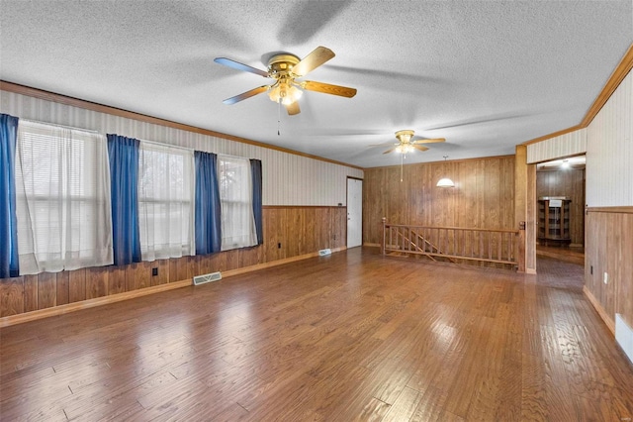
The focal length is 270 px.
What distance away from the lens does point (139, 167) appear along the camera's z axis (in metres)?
3.70

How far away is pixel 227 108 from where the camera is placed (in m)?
3.51

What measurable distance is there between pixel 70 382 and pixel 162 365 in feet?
1.85

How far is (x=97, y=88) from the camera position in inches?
114

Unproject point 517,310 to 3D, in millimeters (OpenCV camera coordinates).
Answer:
(2385, 1178, 3215)

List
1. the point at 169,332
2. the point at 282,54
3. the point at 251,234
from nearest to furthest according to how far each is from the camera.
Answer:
1. the point at 282,54
2. the point at 169,332
3. the point at 251,234

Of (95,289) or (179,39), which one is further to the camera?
(95,289)

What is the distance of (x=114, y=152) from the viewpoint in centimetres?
343

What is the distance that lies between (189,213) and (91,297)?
62.2 inches

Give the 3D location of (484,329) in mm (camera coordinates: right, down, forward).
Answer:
(1673, 1179, 2707)

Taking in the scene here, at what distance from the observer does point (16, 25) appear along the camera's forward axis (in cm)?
186

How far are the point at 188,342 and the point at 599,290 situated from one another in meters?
4.52

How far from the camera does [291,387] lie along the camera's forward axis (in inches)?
72.4

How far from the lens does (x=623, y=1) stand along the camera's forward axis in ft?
5.31

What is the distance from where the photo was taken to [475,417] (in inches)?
61.8

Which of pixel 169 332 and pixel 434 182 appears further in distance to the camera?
pixel 434 182

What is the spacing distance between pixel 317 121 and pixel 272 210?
2.35 meters

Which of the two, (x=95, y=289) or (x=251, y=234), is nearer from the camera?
(x=95, y=289)

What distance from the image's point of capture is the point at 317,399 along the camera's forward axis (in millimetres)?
1728

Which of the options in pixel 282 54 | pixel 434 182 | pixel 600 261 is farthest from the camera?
pixel 434 182

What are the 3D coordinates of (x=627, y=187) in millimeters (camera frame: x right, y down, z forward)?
(2799, -209, 2441)

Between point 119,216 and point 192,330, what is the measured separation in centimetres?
185

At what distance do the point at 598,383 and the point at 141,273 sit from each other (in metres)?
4.79
